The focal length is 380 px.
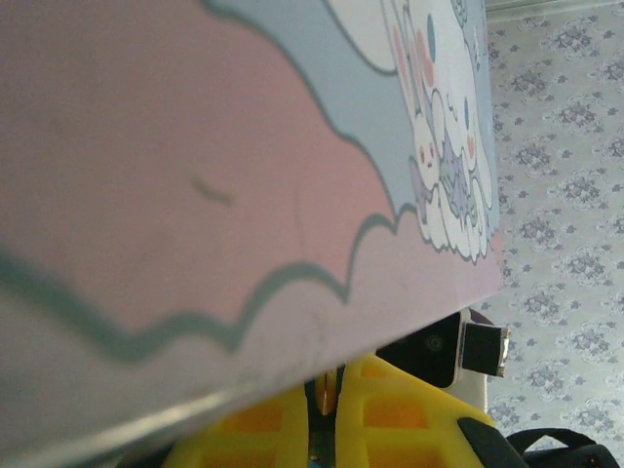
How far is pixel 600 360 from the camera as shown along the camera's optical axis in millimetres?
557

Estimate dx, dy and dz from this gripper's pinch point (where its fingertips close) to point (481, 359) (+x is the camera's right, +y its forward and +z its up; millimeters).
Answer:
(71, 69, -19)

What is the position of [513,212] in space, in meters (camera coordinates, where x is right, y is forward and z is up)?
(0.315, 0.588, 0.034)

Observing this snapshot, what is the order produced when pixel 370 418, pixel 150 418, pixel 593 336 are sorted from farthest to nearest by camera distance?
pixel 593 336 > pixel 370 418 > pixel 150 418

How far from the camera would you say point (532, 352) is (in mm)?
573

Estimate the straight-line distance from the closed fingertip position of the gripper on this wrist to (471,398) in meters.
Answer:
0.11

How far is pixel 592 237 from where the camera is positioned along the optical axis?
0.56 m

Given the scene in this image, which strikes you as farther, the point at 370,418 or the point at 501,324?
the point at 501,324

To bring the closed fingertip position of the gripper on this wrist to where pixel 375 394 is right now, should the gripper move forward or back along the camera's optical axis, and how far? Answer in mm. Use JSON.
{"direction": "back", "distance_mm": 22}

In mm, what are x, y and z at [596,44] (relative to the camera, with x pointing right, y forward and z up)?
(430, 569, 285)

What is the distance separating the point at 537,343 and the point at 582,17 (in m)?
0.50

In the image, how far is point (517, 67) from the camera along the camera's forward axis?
1.950 feet

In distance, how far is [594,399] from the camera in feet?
1.83

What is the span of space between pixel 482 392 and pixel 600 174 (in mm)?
555

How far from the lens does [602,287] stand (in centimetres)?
55.9

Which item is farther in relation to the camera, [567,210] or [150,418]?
[567,210]

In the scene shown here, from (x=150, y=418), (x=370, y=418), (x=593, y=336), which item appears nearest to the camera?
(x=150, y=418)

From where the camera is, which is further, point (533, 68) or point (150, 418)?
point (533, 68)

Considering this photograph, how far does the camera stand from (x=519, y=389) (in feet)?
1.89

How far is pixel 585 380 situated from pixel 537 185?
29.7cm

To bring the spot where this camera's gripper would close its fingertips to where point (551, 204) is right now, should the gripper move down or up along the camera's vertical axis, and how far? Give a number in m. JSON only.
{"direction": "up", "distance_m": 0.080}

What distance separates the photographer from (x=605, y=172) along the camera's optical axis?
0.56 m

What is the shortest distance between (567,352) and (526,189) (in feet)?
0.82

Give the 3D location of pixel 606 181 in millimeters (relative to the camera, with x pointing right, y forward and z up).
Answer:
(441, 562, 77)

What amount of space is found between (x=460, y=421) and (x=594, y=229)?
642mm

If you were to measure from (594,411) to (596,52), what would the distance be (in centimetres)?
53.4

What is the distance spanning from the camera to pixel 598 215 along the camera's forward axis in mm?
562
